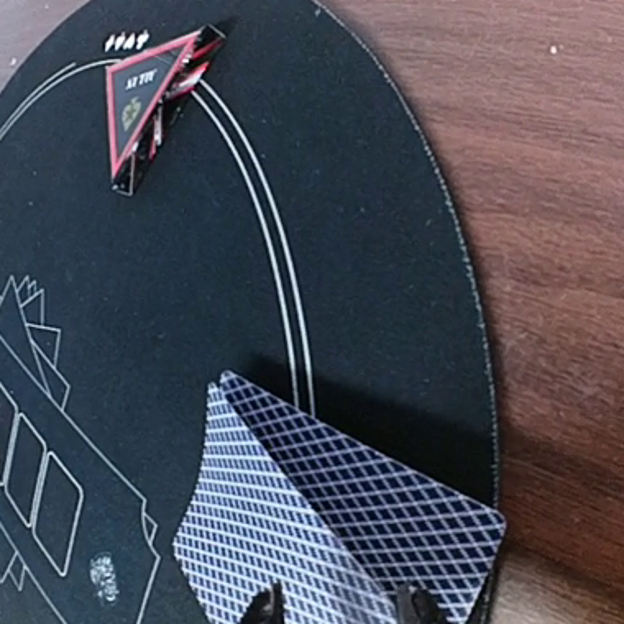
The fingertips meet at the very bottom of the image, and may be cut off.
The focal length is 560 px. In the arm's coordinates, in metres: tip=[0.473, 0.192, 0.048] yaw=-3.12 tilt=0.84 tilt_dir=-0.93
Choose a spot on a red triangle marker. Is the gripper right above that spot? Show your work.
Red triangle marker: pixel (153, 99)
Going straight down, the gripper lands at: (382, 596)
Error right in the image ≈ -0.085 m
Error up in the image ≈ 0.153 m
Image right, in the arm's axes = (cos(yaw), sin(yaw)) = (cos(-3.12), sin(-3.12)) = (-1.000, -0.022)
Image up, in the arm's axes = (-sin(yaw), cos(yaw)) = (0.022, -1.000)
Move = error right * image right + error up * image up = -0.085 * (-1.000, -0.022) + 0.153 * (0.022, -1.000) = (0.088, -0.151) m
Target = tip + move = (0.473, 0.192) + (0.088, -0.151) = (0.561, 0.041) m
Length of the move = sqrt(0.088^2 + (-0.151)^2) = 0.175 m
Lined up (within 0.02 m)? 0.175 >= 0.02, so no
